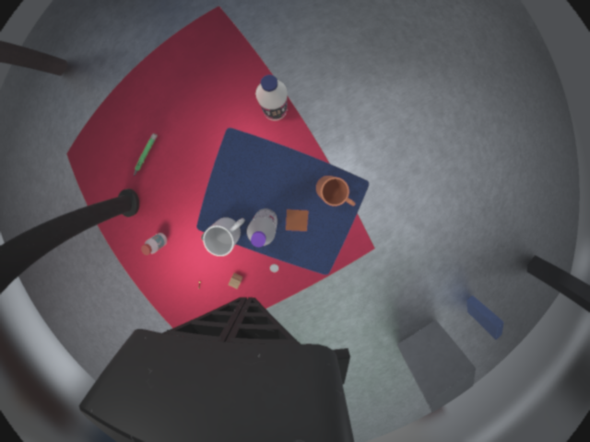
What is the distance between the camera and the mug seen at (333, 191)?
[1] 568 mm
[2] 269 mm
[1] 568 mm
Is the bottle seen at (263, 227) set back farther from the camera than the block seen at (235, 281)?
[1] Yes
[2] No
[2] No
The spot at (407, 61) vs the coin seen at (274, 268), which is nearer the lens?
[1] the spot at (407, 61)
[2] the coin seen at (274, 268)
[2] the coin seen at (274, 268)
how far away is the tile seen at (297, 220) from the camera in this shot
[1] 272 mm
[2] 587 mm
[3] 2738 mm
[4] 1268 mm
[2] 587 mm
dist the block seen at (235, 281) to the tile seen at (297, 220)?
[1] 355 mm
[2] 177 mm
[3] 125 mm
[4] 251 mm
[4] 251 mm
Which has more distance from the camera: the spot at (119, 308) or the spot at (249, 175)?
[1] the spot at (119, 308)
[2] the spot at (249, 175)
[1] the spot at (119, 308)
